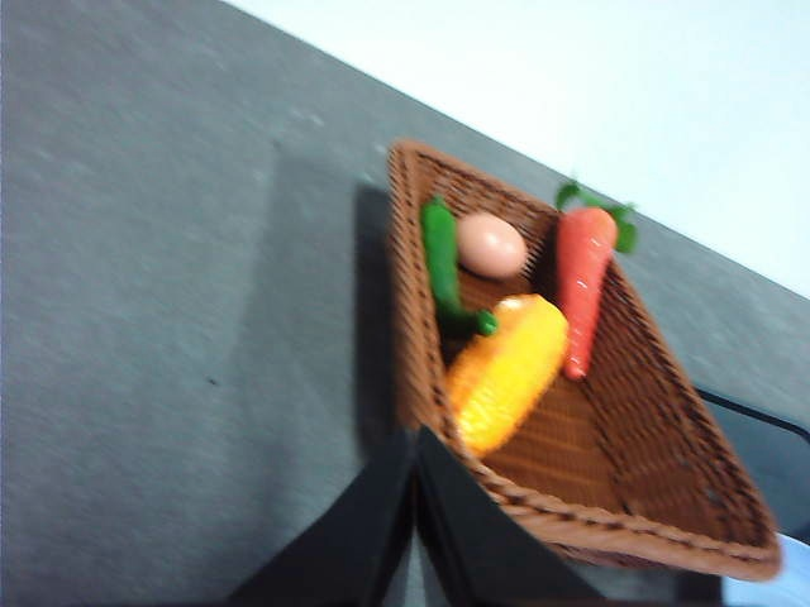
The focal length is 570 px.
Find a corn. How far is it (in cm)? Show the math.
Location: (504, 369)
Edge pixels: (469, 346), (537, 397)
Apparent size = sqrt((537 - 469)^2 + (397 - 346)^2) = 85 px
Physical size ≈ 4.4 cm
Distance from the camera = focal length * physical size / apparent size = 570 * 4.4 / 85 = 29.5 cm
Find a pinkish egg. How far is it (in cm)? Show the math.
Location: (490, 245)
Edge pixels: (492, 215), (492, 277)
Apparent size = 277 - 215 = 62 px
Physical size ≈ 4.4 cm
Distance from the camera = focal length * physical size / apparent size = 570 * 4.4 / 62 = 40.5 cm
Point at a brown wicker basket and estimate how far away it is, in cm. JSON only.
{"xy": [620, 473], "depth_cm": 33.1}
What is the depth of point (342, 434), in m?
0.269
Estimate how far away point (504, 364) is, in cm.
27.3
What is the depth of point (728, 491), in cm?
29.2
